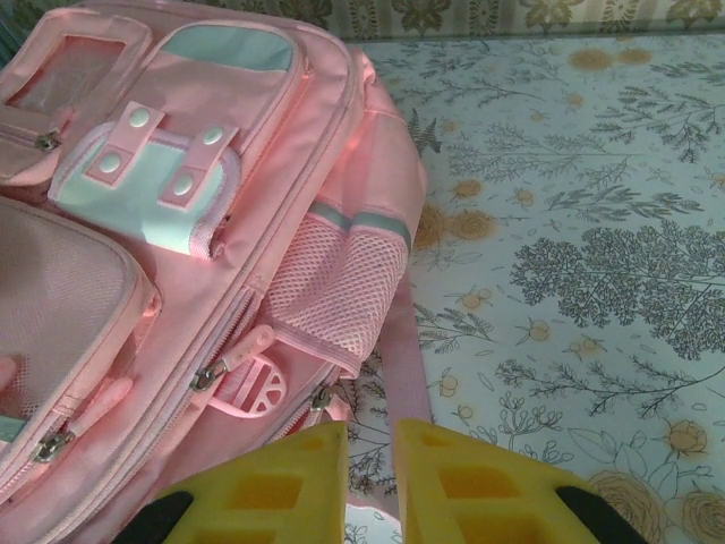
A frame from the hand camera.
far object the spot at pixel (637, 74) vs the pink strap at (407, 363):
the spot at pixel (637, 74)
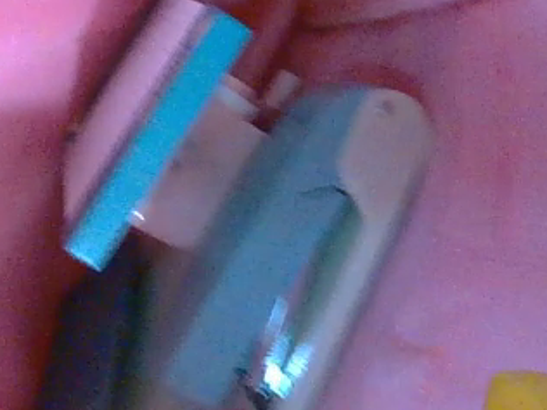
far object the spot at pixel (359, 111) vs the teal square at (153, 144):
the spot at pixel (359, 111)
